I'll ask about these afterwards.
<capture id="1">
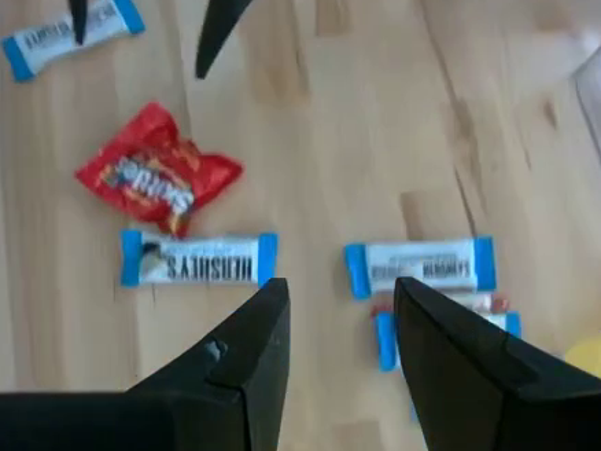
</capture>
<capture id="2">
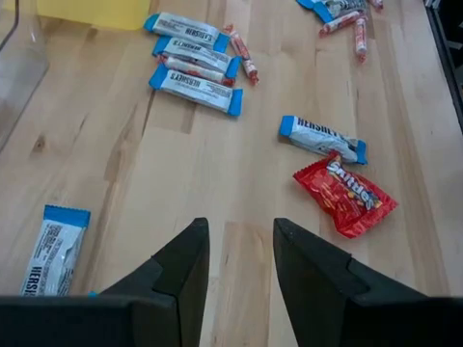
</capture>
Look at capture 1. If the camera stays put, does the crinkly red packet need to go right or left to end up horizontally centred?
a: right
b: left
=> a
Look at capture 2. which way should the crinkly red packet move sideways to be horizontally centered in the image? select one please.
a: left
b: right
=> a
